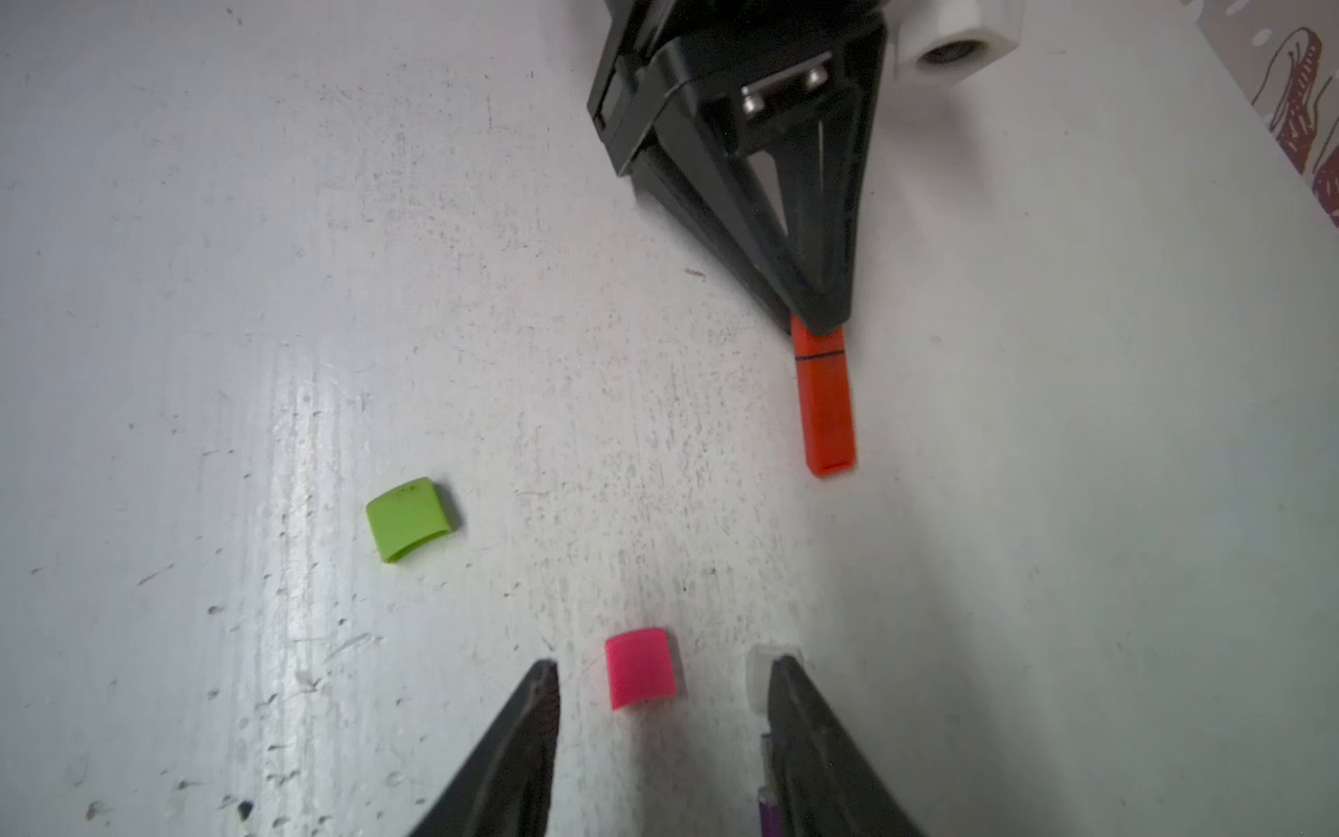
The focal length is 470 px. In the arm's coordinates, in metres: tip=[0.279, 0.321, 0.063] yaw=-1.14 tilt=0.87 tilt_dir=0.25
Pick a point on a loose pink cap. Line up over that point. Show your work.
Loose pink cap: pixel (641, 667)
Going straight down, the gripper lands at: (637, 665)
Offset right in the picture: about 0.001 m
Offset up in the picture: about 0.000 m
Picture right, in the arm's axes = (cos(yaw), sin(yaw)) = (cos(-1.14), sin(-1.14)) = (0.418, -0.909)
Picture up, in the arm's axes = (-sin(yaw), cos(yaw)) = (0.909, 0.418)
Move = offset right * picture right + offset up * picture up = 0.001 * (0.418, -0.909) + 0.000 * (0.909, 0.418) = (0.000, -0.001) m
New position = tip + move = (0.279, 0.321) + (0.000, -0.001) = (0.279, 0.320) m
Length of the move = sqrt(0.000^2 + (-0.001)^2) = 0.001 m
Lined up before the move (within 0.02 m)? 0.001 < 0.02, so yes
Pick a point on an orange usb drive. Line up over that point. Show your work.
Orange usb drive: pixel (825, 405)
Going straight down, the gripper lands at: (637, 665)
Offset right in the picture: about 0.063 m
Offset up in the picture: about 0.077 m
Picture right, in the arm's axes = (cos(yaw), sin(yaw)) = (cos(-1.14), sin(-1.14)) = (0.418, -0.909)
Picture up, in the arm's axes = (-sin(yaw), cos(yaw)) = (0.909, 0.418)
Move = offset right * picture right + offset up * picture up = 0.063 * (0.418, -0.909) + 0.077 * (0.909, 0.418) = (0.096, -0.025) m
New position = tip + move = (0.279, 0.321) + (0.096, -0.025) = (0.375, 0.296) m
Length of the move = sqrt(0.096^2 + (-0.025)^2) = 0.099 m
Lined up before the move (within 0.02 m)? 0.099 >= 0.02, so no
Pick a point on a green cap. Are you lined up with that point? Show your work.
Green cap: pixel (410, 517)
Going straight down, the gripper lands at: (637, 665)
Offset right in the picture: about -0.067 m
Offset up in the picture: about 0.036 m
Picture right, in the arm's axes = (cos(yaw), sin(yaw)) = (cos(-1.14), sin(-1.14)) = (0.418, -0.909)
Picture up, in the arm's axes = (-sin(yaw), cos(yaw)) = (0.909, 0.418)
Move = offset right * picture right + offset up * picture up = -0.067 * (0.418, -0.909) + 0.036 * (0.909, 0.418) = (0.005, 0.076) m
New position = tip + move = (0.279, 0.321) + (0.005, 0.076) = (0.284, 0.397) m
Length of the move = sqrt(0.005^2 + 0.076^2) = 0.076 m
Lined up (within 0.02 m)? 0.076 >= 0.02, so no
